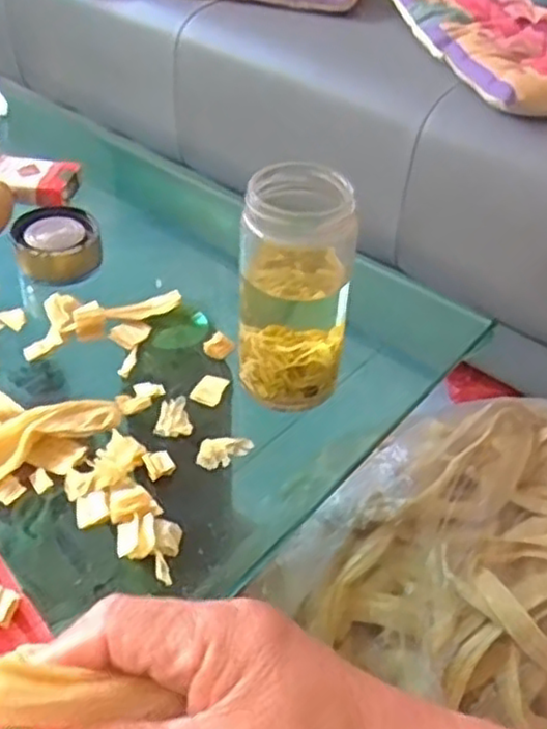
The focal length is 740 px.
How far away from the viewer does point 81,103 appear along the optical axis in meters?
1.306

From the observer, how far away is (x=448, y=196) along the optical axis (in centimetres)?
89.2

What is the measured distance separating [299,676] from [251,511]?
0.606m

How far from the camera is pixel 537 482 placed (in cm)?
80.1

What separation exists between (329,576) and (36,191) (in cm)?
45.0

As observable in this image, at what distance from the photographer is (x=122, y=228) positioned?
1.408 m

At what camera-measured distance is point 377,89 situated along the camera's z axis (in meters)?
0.933

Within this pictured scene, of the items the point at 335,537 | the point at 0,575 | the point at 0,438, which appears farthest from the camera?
the point at 335,537

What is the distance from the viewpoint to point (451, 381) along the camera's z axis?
1.145 m

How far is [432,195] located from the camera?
2.977ft

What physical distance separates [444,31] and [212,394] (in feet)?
2.216

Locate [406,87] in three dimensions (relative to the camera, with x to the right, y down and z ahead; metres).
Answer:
(0.166, -0.345, 0.915)

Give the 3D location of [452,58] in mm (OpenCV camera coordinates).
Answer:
(221, -379, 907)

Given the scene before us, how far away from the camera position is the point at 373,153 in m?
0.950

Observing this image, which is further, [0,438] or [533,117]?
[533,117]

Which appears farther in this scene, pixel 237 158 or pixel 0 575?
pixel 237 158

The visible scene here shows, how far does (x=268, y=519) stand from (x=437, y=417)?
0.720 ft

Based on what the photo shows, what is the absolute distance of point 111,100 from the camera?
4.091ft

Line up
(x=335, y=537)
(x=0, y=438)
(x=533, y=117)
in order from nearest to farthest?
1. (x=0, y=438)
2. (x=335, y=537)
3. (x=533, y=117)

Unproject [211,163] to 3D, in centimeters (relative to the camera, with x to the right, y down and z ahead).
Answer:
(-9.5, -31.0, 114.3)

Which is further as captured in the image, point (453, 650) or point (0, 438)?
point (453, 650)

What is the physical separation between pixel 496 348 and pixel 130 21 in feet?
2.362

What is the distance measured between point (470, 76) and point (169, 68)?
456mm
